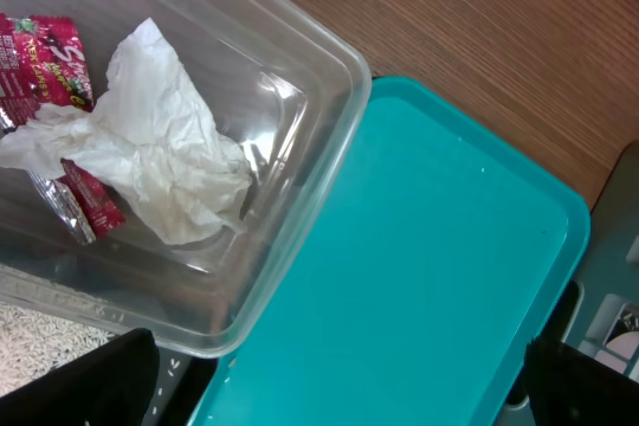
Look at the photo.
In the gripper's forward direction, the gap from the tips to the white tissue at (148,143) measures 16 cm.
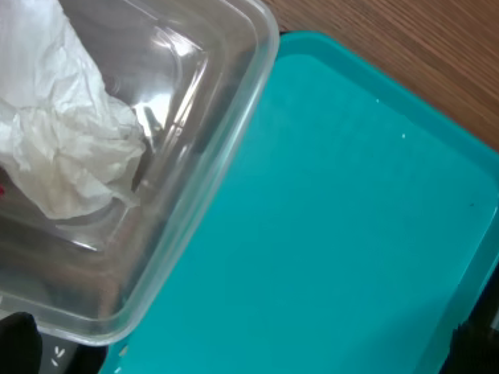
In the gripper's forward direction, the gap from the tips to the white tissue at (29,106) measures 16 cm.
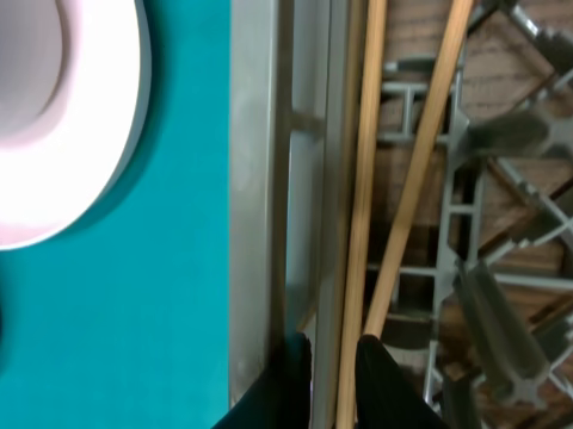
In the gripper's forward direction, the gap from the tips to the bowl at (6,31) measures 9 cm.
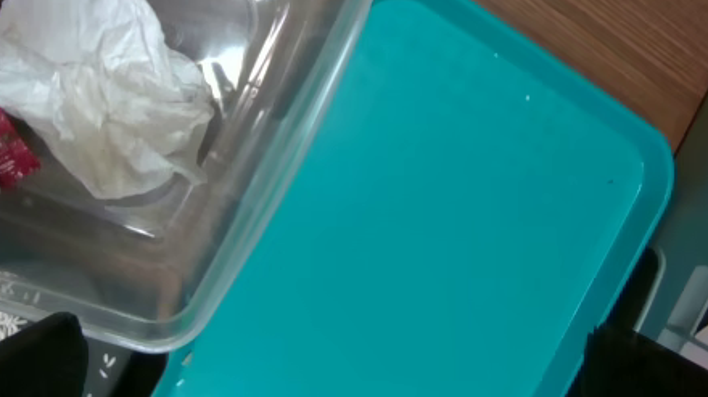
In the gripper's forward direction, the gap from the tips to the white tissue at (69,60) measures 16 cm.
